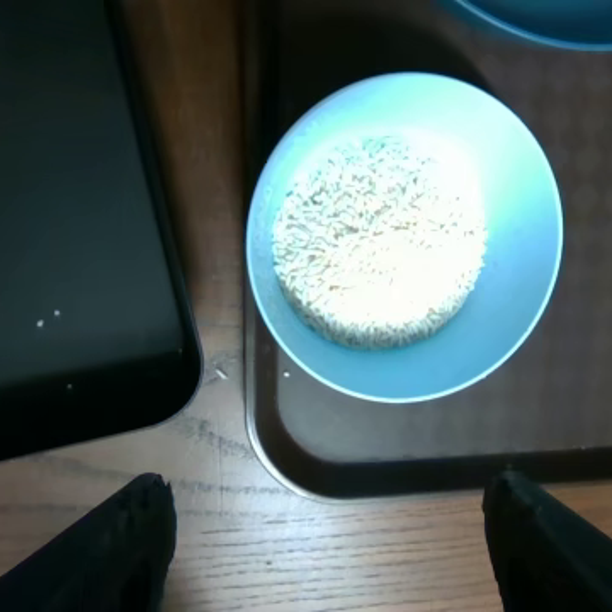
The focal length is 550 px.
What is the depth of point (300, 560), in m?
0.277
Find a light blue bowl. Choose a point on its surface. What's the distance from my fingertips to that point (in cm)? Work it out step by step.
Where the fingertips would meet: at (320, 502), depth ≈ 9.5 cm
Light blue bowl: at (417, 104), depth ≈ 21.3 cm
Ahead = object depth - fingertip depth = 21.3 - 9.5 = 11.8 cm
Right of the fingertips ≈ 3.6 cm
Down from the fingertips ≈ -11.2 cm
Total distance = √(ahead² + right² + down²) = √(11.8² + 3.6² + (-11.2)²) = 16.7 cm
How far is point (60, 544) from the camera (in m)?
0.067
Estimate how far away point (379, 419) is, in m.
0.267
